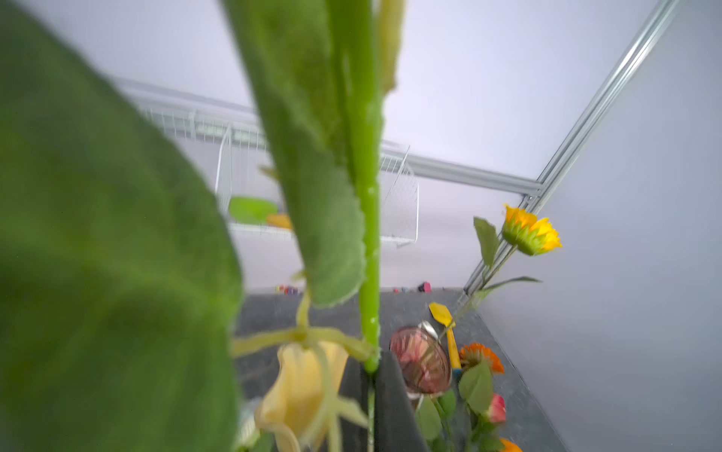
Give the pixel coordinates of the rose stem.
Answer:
[367, 234]

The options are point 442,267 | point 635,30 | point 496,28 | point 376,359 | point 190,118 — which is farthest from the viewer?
point 442,267

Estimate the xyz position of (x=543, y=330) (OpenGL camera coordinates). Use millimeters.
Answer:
(463, -259, -653)

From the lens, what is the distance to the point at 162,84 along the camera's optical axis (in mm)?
405

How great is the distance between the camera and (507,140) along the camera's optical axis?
2.021 ft

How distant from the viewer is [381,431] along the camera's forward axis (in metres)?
0.061

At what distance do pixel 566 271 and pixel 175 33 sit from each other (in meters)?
0.900

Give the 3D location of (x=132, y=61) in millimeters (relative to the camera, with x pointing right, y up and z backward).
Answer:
(-347, 227, -381)

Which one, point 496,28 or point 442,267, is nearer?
point 496,28

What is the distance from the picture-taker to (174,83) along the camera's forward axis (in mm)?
408

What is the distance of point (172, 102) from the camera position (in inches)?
16.44

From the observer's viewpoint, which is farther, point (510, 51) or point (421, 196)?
point (421, 196)

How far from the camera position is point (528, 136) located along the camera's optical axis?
622mm

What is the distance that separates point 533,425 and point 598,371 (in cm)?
18.1

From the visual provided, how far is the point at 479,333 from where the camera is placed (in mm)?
750

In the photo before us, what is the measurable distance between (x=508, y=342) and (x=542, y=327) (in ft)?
0.365

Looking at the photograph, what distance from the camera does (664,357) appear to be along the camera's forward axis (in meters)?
0.463

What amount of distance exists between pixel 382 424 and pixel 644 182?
2.448 feet
